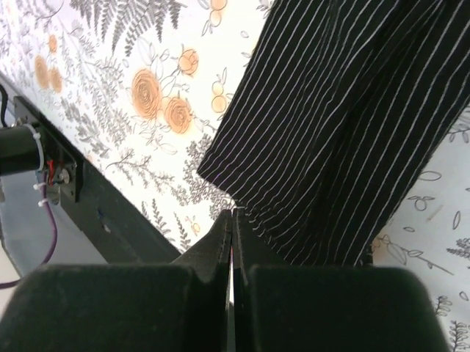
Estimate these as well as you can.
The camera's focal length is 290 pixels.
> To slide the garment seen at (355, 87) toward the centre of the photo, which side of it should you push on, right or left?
right
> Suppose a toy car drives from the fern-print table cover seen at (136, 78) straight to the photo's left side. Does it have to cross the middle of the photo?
no
